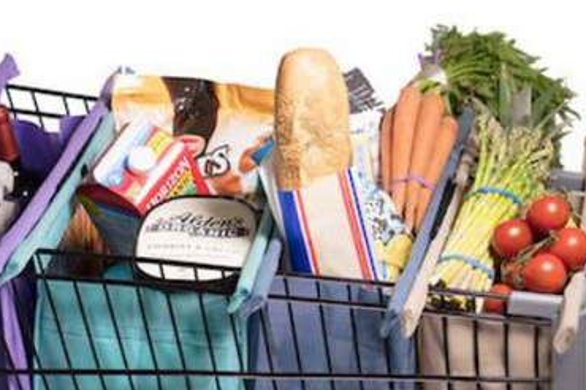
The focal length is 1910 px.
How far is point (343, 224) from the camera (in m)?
3.252
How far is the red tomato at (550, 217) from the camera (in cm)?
327.1
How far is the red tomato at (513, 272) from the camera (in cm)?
321.7
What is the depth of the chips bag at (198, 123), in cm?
368.2
